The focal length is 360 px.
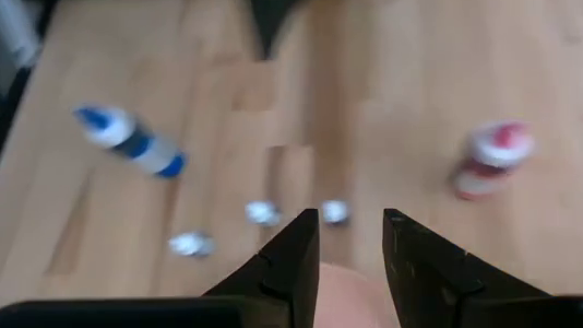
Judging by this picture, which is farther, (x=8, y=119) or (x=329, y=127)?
(x=8, y=119)

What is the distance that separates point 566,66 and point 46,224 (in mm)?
532

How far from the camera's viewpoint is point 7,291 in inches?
14.35

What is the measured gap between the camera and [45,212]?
386 millimetres

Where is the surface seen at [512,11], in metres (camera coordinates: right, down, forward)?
(0.223, -0.154, 0.338)

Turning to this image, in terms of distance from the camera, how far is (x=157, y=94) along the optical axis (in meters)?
0.406

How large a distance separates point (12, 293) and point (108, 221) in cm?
11.1

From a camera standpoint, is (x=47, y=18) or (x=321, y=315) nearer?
(x=321, y=315)

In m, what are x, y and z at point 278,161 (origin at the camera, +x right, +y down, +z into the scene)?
(-0.011, -0.003, 0.344)

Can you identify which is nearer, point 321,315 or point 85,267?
point 321,315

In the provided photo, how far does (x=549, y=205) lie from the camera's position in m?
0.273

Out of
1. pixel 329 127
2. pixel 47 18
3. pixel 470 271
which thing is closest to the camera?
pixel 470 271

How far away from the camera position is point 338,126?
1.118 ft

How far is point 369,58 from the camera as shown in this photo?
35.8cm

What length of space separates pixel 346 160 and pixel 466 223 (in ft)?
0.383

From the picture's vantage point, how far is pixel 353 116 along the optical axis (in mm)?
341

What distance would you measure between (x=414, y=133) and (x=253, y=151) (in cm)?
15.4

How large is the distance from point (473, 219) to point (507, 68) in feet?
0.497

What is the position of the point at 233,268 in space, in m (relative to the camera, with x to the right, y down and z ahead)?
(-0.051, 0.092, 0.320)

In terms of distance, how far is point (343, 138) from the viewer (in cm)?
33.6

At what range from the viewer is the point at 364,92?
346 millimetres

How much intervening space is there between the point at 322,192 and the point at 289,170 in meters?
0.039

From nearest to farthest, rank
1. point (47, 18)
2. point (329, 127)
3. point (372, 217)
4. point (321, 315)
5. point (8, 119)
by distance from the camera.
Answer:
1. point (321, 315)
2. point (372, 217)
3. point (329, 127)
4. point (8, 119)
5. point (47, 18)
